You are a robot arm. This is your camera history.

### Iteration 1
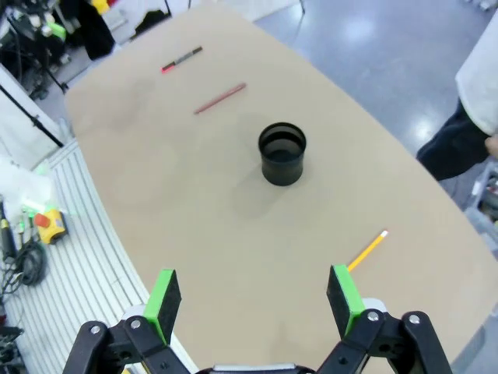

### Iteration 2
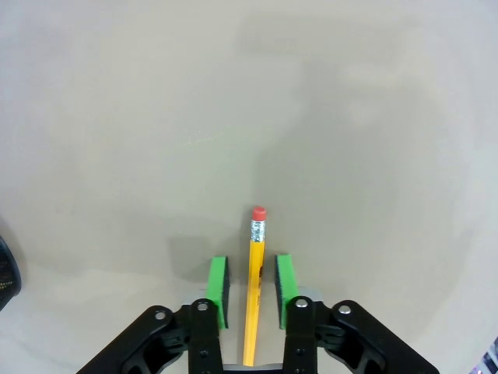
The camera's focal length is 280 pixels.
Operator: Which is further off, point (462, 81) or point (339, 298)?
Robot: point (339, 298)
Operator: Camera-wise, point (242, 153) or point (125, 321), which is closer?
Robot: point (242, 153)
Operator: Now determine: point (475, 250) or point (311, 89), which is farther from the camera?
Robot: point (475, 250)
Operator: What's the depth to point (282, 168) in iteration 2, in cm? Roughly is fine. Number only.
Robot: 14
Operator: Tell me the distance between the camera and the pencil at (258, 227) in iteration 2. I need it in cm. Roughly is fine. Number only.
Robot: 15
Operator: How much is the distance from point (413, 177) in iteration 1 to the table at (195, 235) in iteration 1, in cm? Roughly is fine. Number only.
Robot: 46
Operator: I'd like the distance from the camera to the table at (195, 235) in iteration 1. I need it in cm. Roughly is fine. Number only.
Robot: 53
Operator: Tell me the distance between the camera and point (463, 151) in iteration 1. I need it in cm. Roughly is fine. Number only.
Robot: 81
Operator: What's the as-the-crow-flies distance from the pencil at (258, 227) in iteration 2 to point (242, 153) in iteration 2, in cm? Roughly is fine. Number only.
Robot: 4
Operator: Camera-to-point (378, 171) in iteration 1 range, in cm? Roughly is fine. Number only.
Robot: 54
